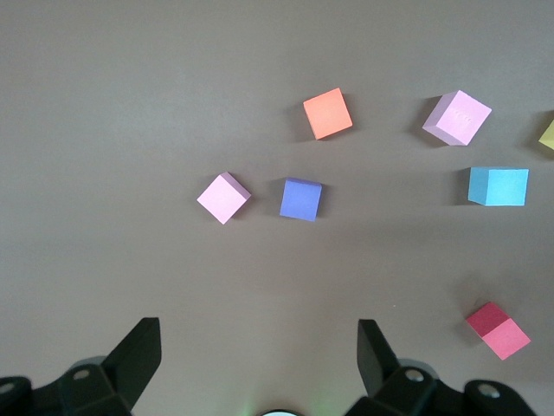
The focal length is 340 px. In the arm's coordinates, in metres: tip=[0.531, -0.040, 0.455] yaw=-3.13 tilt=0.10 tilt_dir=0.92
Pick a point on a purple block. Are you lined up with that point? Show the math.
Purple block: pixel (300, 199)
Going straight down, the gripper lands at: (287, 209)
Offset right in the picture ~ 0.022 m
Offset up in the picture ~ 0.016 m
Picture right, in the arm's axes = (cos(yaw), sin(yaw)) = (cos(-3.13), sin(-3.13)) = (-1.000, -0.012)
Picture up, in the arm's axes = (-sin(yaw), cos(yaw)) = (0.012, -1.000)
Move = offset right * picture right + offset up * picture up = 0.022 * (-1.000, -0.012) + 0.016 * (0.012, -1.000) = (-0.022, -0.016) m
New position = tip + move = (0.531, -0.040) + (-0.022, -0.016) = (0.509, -0.056) m
Length of the move = sqrt((-0.022)**2 + (-0.016)**2) = 0.027 m
Lined up (within 0.02 m)? 0.027 >= 0.02, so no
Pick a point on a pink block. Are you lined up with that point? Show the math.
Pink block: pixel (224, 198)
Going straight down, the gripper lands at: (287, 209)
Offset right in the picture ~ -0.106 m
Offset up in the picture ~ 0.021 m
Picture right, in the arm's axes = (cos(yaw), sin(yaw)) = (cos(-3.13), sin(-3.13)) = (-1.000, -0.012)
Picture up, in the arm's axes = (-sin(yaw), cos(yaw)) = (0.012, -1.000)
Move = offset right * picture right + offset up * picture up = -0.106 * (-1.000, -0.012) + 0.021 * (0.012, -1.000) = (0.106, -0.020) m
New position = tip + move = (0.531, -0.040) + (0.106, -0.020) = (0.637, -0.060) m
Length of the move = sqrt(0.106**2 + (-0.020)**2) = 0.108 m
Lined up (within 0.02 m)? 0.108 >= 0.02, so no
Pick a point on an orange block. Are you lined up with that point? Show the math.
Orange block: pixel (328, 113)
Going straight down, the gripper lands at: (287, 209)
Offset right in the picture ~ 0.067 m
Offset up in the picture ~ 0.151 m
Picture right, in the arm's axes = (cos(yaw), sin(yaw)) = (cos(-3.13), sin(-3.13)) = (-1.000, -0.012)
Picture up, in the arm's axes = (-sin(yaw), cos(yaw)) = (0.012, -1.000)
Move = offset right * picture right + offset up * picture up = 0.067 * (-1.000, -0.012) + 0.151 * (0.012, -1.000) = (-0.065, -0.152) m
New position = tip + move = (0.531, -0.040) + (-0.065, -0.152) = (0.466, -0.192) m
Length of the move = sqrt((-0.065)**2 + (-0.152)**2) = 0.165 m
Lined up (within 0.02 m)? 0.165 >= 0.02, so no
